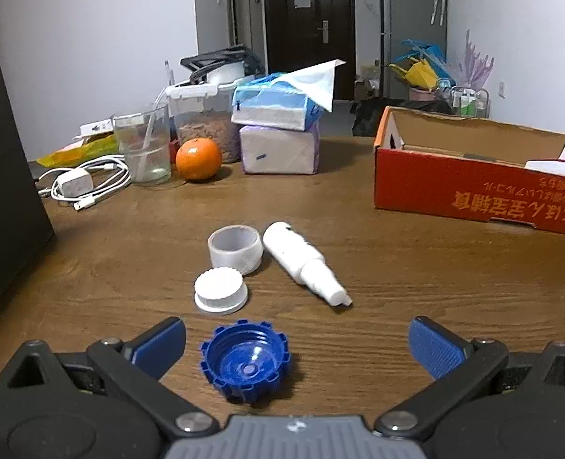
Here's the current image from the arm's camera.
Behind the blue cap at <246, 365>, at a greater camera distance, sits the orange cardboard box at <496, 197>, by 11.5 centimeters.
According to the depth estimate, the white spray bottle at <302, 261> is 26.8 centimeters from the camera.
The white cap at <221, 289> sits 25.8 centimeters from the camera.
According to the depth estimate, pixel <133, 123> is 43.4 centimeters from the camera.
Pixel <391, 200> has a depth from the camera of 36.8 centimeters.
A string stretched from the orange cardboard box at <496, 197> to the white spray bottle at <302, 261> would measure 22.6 centimeters.
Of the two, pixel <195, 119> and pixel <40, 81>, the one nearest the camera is pixel <195, 119>.
